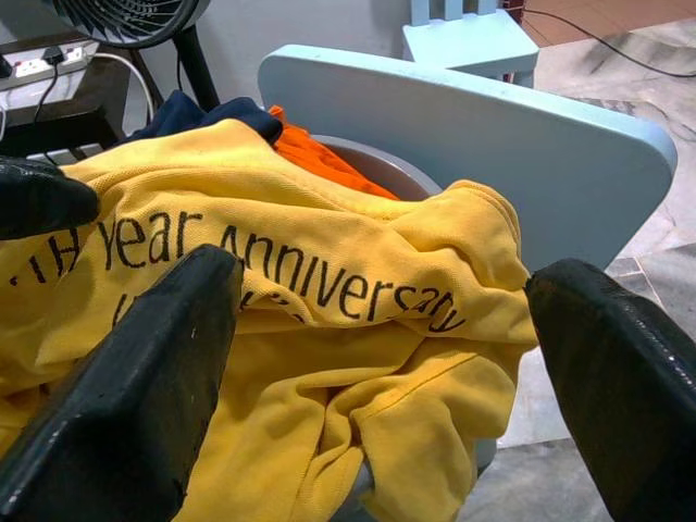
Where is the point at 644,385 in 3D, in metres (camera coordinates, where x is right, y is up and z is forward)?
(0.043, -0.019, 0.064)

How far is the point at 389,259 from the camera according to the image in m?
0.242

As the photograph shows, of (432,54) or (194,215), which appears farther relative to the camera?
(432,54)

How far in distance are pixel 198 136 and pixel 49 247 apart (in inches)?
3.82

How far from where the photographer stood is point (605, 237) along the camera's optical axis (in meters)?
0.339

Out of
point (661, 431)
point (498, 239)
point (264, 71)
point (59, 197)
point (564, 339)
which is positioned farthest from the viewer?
point (264, 71)

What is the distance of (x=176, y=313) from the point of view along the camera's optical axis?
0.232 feet

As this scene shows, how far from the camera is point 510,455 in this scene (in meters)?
0.789

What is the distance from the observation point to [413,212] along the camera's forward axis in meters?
0.270

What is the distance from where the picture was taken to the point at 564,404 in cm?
8.7

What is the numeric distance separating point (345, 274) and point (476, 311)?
8.0 cm

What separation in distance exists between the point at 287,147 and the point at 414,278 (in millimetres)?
172

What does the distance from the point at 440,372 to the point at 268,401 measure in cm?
9.8

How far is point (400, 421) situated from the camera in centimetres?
23.5

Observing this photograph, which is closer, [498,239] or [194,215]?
[194,215]

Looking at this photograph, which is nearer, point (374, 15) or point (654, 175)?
point (654, 175)

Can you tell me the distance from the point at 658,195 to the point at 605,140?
5.2 centimetres

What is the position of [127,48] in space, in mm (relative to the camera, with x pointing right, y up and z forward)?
(-306, 290, 609)

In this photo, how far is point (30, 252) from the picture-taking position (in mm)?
210

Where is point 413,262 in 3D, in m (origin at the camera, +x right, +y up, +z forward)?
(0.036, -0.003, 0.241)

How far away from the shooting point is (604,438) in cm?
7.5

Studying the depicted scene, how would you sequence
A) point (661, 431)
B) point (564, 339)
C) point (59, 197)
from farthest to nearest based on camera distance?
point (59, 197), point (564, 339), point (661, 431)

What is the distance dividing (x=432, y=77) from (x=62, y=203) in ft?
0.917
